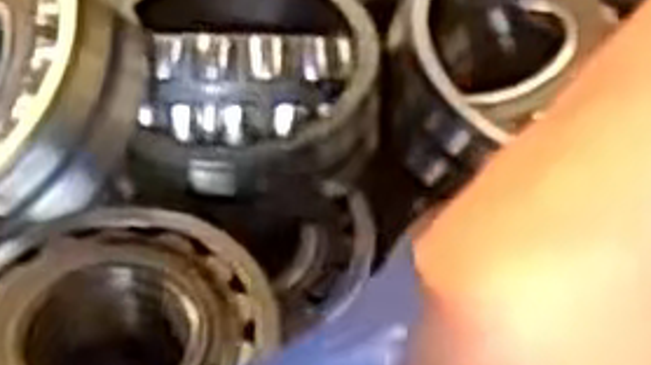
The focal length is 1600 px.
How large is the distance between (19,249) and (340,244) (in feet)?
0.428

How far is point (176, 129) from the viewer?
23.85 inches

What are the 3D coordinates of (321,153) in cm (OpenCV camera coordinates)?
(-0.1, -1.1, 62.4)

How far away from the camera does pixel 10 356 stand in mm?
539

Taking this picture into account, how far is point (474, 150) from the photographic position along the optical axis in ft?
2.146

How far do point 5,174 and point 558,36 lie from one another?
10.21 inches

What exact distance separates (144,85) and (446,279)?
0.274m

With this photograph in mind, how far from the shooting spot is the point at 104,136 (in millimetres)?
609

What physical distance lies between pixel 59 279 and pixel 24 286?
0.51 inches

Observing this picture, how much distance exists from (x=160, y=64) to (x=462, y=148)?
0.129 metres

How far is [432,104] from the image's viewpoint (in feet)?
2.134

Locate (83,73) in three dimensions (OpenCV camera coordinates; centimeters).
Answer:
(-9.1, -4.1, 59.6)

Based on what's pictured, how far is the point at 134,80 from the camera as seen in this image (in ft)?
2.011

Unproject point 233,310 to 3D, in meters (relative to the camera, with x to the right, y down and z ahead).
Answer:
(-0.032, 0.044, 0.551)

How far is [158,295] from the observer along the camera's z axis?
566mm

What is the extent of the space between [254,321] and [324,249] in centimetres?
9.3

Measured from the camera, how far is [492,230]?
362mm

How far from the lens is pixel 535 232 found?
357 millimetres
